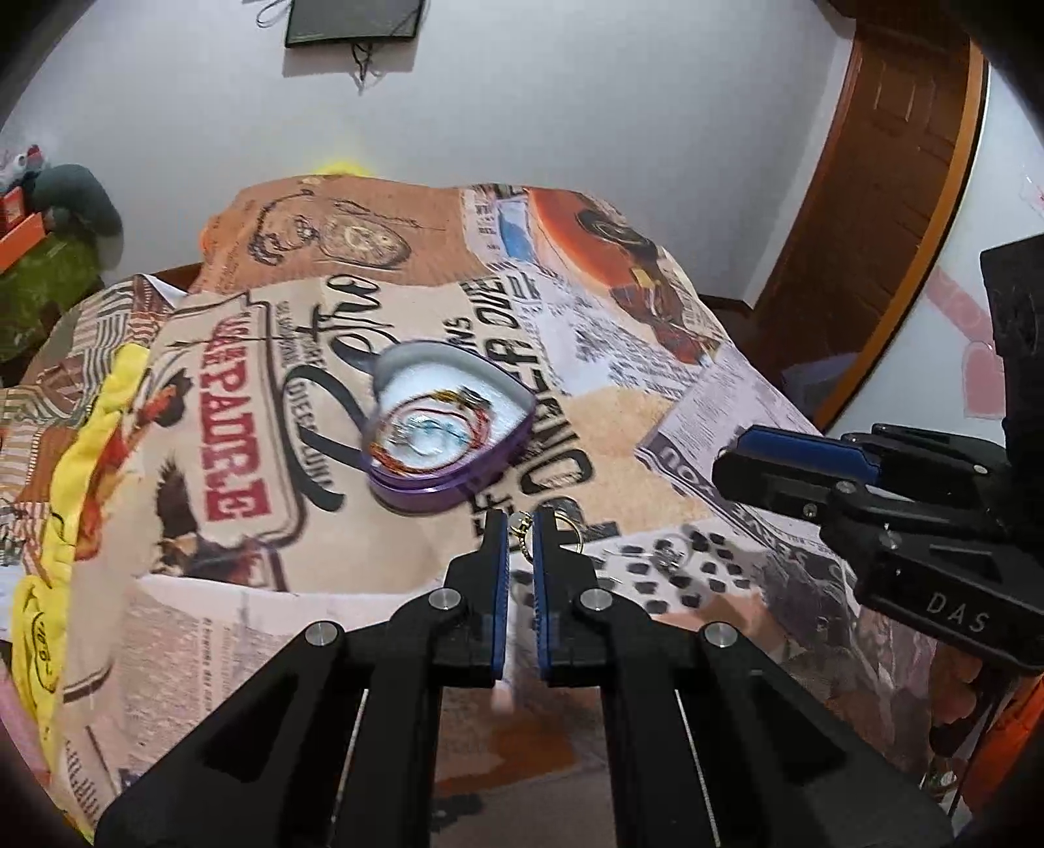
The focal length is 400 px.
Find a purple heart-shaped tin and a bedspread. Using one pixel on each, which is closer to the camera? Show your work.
Purple heart-shaped tin: at (425, 493), depth ≈ 19.8 cm
Bedspread: at (216, 627), depth ≈ 12.3 cm
Comparison: 12.3 < 19.8
Closer: bedspread
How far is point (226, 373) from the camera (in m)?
0.224
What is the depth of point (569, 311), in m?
0.371
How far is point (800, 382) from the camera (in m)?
1.416
